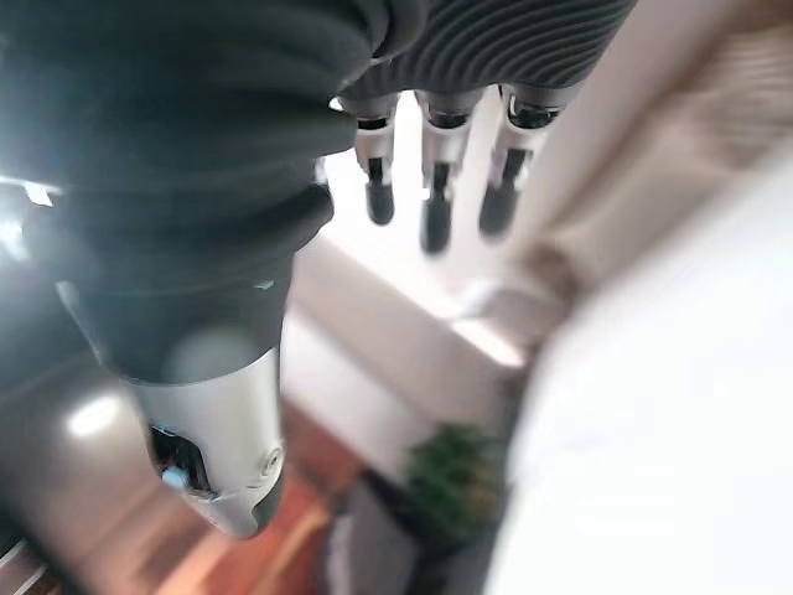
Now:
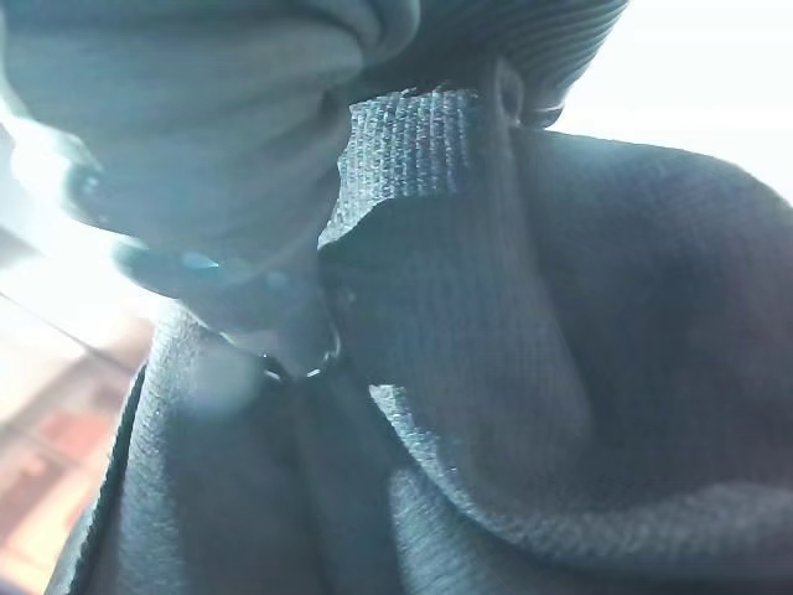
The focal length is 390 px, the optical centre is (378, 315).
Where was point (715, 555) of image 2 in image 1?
out of view
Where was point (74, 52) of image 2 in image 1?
out of view
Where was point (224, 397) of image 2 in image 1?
out of view
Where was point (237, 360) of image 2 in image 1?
out of view
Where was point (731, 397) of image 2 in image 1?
out of view
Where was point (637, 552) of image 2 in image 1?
out of view
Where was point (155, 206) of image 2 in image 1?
out of view
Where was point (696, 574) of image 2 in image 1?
out of view
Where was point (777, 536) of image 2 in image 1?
out of view
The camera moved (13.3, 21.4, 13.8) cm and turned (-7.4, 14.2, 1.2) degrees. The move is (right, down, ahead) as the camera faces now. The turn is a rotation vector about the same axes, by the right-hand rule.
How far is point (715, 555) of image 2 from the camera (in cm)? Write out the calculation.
In image 1: out of view, so can't triangulate
Depth ≈ 6.5 cm
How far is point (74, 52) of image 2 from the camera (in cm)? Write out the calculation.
In image 1: out of view, so can't triangulate
Depth ≈ 4.8 cm
